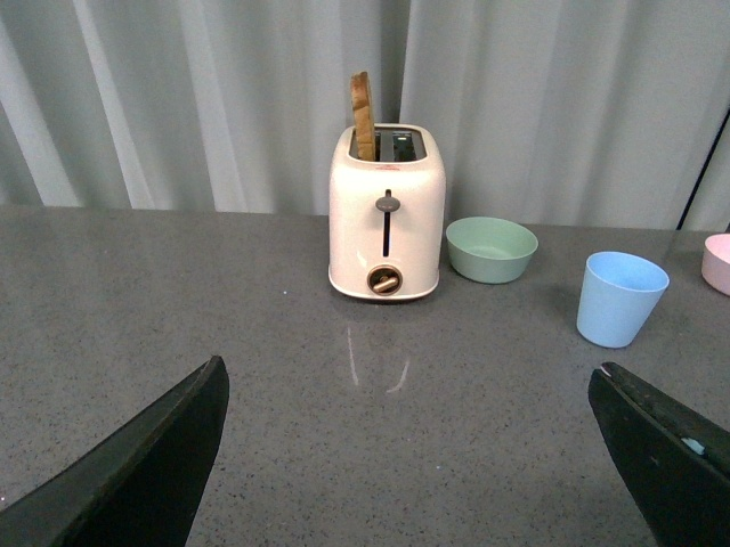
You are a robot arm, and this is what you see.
### Were the photo reflected across its horizontal midline, where would the green bowl @ 483,244 end up, right or left?
Right

### If this image were projected onto a see-through screen, is the pink bowl @ 715,261 on the left or right for viewers behind the screen?
Left

